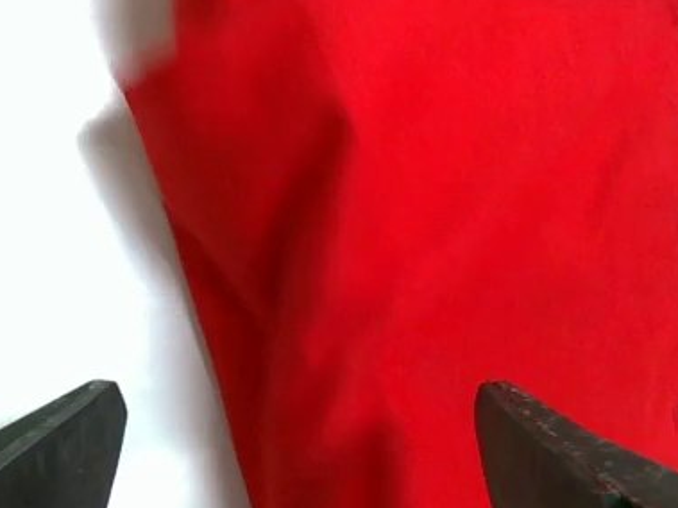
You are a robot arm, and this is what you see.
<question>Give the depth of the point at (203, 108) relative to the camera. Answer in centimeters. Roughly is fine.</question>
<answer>16 cm</answer>
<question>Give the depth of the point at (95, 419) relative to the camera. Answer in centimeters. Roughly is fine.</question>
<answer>13 cm</answer>
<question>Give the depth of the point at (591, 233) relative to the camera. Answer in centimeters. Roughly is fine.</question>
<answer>24 cm</answer>
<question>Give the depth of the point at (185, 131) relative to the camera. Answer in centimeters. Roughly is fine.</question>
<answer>16 cm</answer>
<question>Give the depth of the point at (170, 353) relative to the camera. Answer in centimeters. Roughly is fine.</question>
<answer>18 cm</answer>
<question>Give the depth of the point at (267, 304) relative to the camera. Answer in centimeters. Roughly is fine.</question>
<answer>17 cm</answer>
